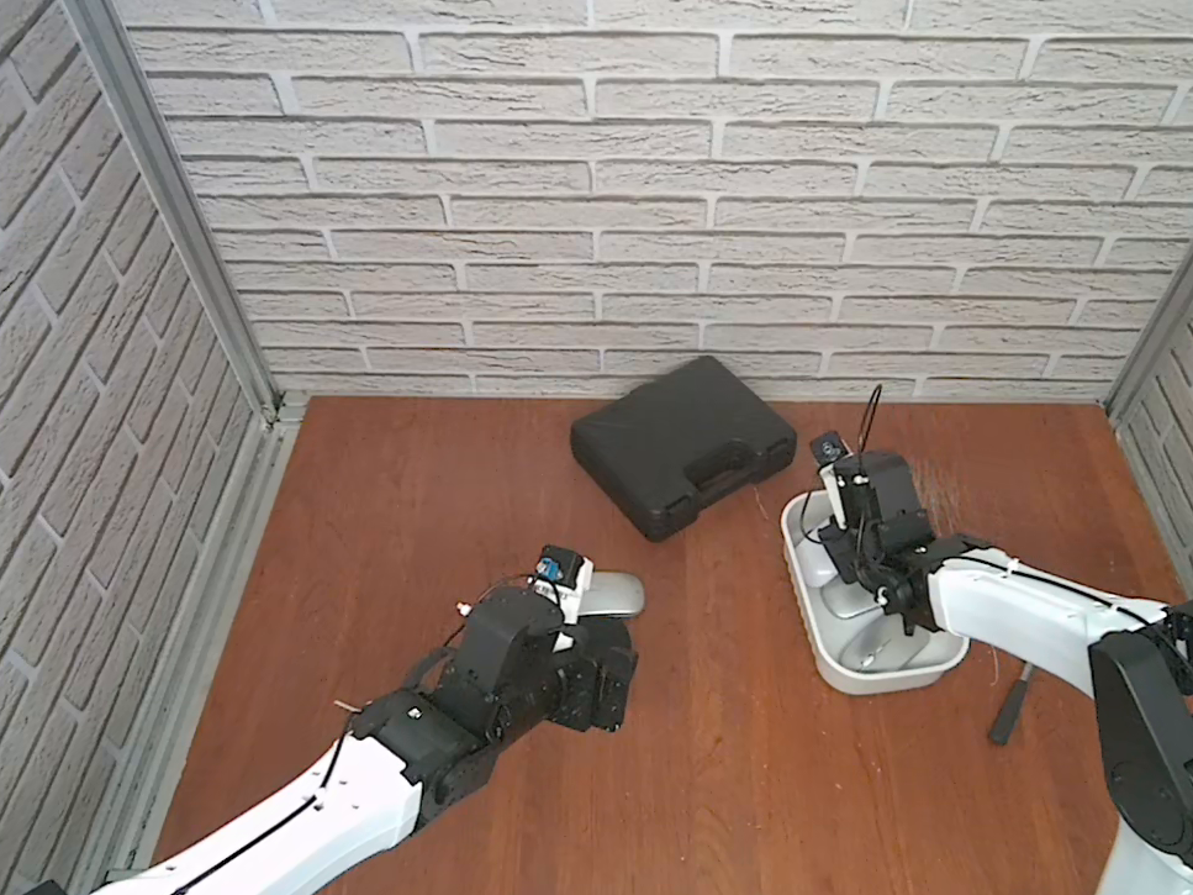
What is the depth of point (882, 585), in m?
0.736
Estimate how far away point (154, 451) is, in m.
0.998
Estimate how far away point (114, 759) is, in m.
0.935
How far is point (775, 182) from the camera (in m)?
1.019
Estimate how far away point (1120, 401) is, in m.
1.234
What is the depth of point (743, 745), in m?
0.925
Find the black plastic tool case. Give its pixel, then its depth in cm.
(665, 449), 111.2 cm
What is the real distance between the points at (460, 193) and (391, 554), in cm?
43.2
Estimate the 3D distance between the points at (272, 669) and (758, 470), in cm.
60.7
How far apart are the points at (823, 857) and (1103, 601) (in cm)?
42.1
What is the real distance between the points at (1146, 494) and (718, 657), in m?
0.656
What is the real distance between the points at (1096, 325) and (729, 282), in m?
0.487
